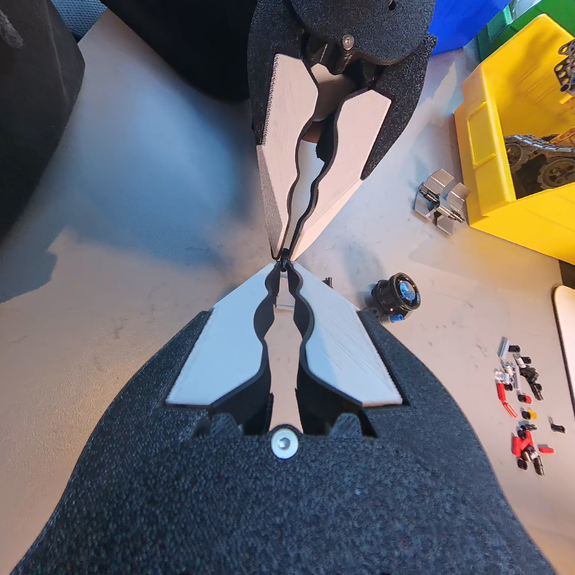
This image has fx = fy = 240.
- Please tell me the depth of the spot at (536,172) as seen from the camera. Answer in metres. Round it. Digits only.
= 0.30
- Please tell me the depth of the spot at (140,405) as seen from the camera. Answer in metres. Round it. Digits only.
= 0.06
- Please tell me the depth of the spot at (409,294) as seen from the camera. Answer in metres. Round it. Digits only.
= 0.19
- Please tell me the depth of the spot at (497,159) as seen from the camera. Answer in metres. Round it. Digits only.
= 0.25
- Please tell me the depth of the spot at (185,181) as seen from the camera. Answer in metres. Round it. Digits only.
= 0.18
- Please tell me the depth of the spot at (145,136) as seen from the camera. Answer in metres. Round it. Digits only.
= 0.18
